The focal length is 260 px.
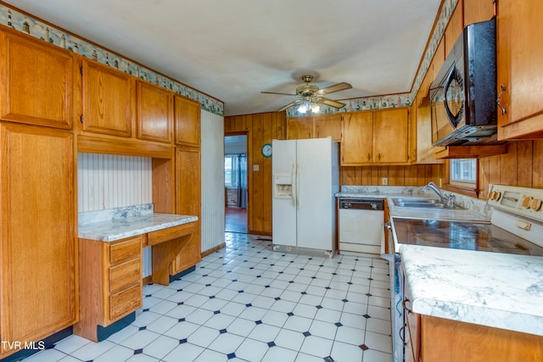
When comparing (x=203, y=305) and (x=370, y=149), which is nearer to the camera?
(x=203, y=305)

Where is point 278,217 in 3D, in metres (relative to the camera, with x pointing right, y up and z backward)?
(0.11, -0.57, -4.03)

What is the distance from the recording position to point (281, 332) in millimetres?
2027

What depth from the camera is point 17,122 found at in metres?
1.68

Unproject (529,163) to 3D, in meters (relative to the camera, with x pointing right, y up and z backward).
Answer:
(1.33, 0.09, -1.32)

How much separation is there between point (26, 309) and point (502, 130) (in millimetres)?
2824

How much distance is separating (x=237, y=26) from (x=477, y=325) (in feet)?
7.63

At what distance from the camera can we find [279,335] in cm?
200

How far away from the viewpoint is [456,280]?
811 millimetres

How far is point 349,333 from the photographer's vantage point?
6.56 ft

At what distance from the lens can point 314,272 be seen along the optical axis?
10.6 ft

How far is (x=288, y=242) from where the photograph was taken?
3.99 m

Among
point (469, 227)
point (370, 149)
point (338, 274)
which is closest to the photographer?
point (469, 227)

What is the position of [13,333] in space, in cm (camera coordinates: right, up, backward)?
(-166, -99, -166)

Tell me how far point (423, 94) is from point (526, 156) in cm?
153

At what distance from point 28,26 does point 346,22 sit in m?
2.43

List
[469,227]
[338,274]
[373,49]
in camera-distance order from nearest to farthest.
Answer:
[469,227], [373,49], [338,274]

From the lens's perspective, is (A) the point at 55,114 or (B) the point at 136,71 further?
(B) the point at 136,71

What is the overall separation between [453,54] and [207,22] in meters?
1.73

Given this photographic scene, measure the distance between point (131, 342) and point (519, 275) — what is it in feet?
7.68

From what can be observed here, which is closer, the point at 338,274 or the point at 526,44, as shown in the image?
the point at 526,44

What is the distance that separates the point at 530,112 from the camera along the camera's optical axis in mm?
772

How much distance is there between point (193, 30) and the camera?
7.09ft
